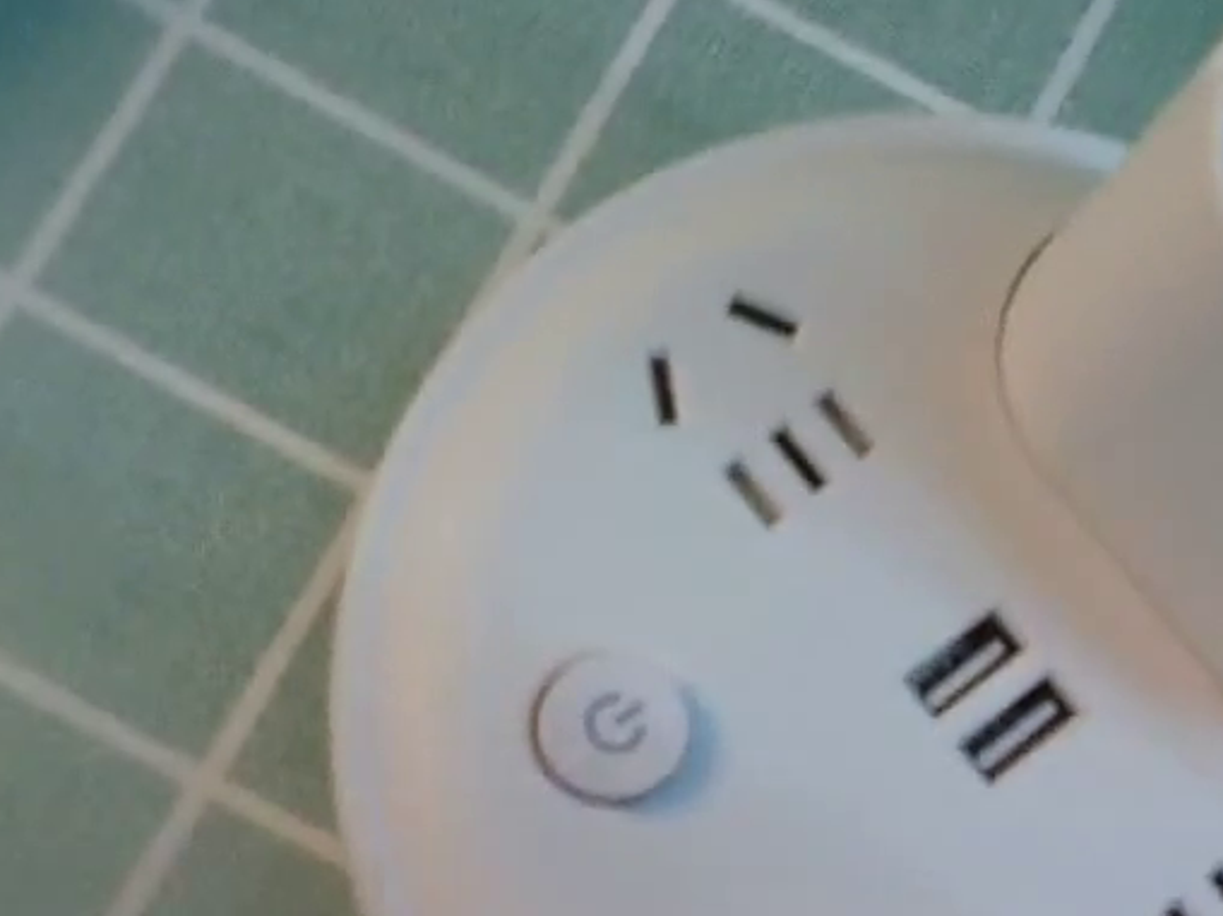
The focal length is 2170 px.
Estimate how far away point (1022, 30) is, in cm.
26.8
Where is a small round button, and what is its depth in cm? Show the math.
Location: (606, 724)
Endpoints: (538, 707), (685, 752)
Size in pixels = sqrt((685 - 538)**2 + (752 - 707)**2) = 154 px
Actual size ~ 1.5 cm
Distance from the camera = focal length * actual size / size in pixels = 2170 * 1.5 / 154 = 21.1 cm
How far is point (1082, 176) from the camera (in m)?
0.236
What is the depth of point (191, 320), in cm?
25.0
